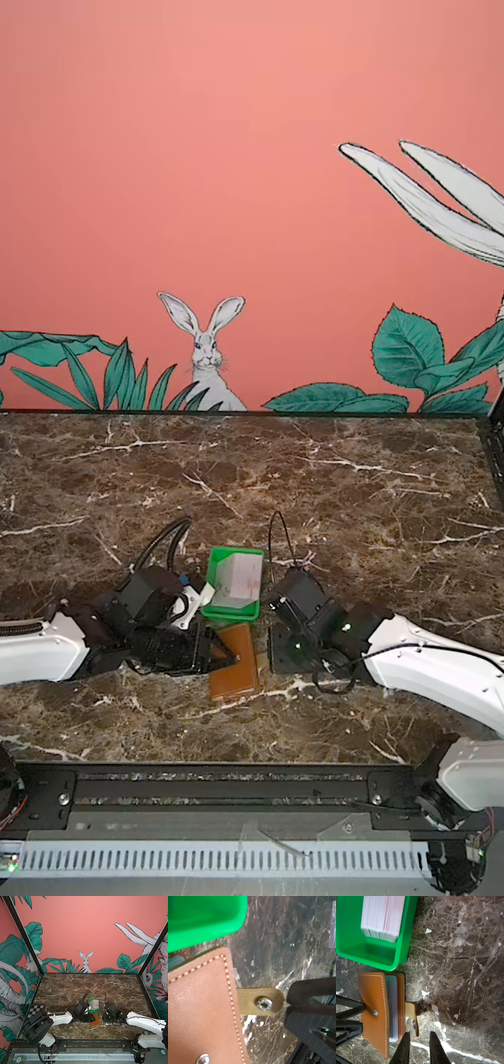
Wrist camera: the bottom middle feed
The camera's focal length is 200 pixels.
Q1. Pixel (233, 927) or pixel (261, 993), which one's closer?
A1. pixel (233, 927)

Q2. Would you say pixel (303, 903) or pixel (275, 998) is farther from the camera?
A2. pixel (303, 903)

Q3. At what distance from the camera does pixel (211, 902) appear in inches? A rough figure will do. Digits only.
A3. 4

